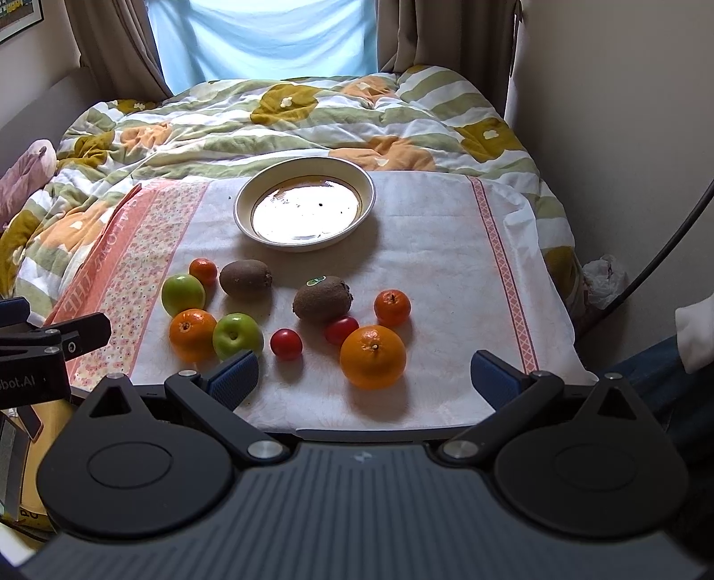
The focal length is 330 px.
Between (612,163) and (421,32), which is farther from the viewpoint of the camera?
(421,32)

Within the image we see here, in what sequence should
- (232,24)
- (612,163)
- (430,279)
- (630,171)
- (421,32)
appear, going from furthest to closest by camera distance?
1. (232,24)
2. (421,32)
3. (612,163)
4. (630,171)
5. (430,279)

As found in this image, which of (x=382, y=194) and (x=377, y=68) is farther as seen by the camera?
(x=377, y=68)

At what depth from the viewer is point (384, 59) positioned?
1.268 m

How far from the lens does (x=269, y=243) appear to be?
15.48 inches

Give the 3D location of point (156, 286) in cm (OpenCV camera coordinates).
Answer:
(-28.3, 1.7, 40.0)

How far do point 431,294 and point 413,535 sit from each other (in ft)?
1.173

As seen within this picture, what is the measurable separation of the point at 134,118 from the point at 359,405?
1.517 m

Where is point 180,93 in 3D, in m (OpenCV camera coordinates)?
(-0.902, -0.908, 1.310)

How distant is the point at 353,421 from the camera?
295mm

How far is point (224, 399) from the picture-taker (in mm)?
100

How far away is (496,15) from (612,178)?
91.1 cm

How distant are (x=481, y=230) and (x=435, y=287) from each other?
0.127 m

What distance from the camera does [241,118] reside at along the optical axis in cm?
104.3

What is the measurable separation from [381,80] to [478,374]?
138.2 cm

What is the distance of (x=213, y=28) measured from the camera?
1213 millimetres

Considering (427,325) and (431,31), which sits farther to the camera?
(431,31)

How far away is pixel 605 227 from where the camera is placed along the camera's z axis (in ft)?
2.530

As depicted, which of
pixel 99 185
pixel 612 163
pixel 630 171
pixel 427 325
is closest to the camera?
pixel 427 325

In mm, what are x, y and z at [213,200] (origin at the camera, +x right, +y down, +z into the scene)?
(-246, -124, 510)

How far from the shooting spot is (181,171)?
0.906 meters

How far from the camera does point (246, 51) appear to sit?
134.0cm

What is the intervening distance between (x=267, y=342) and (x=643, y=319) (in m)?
0.830
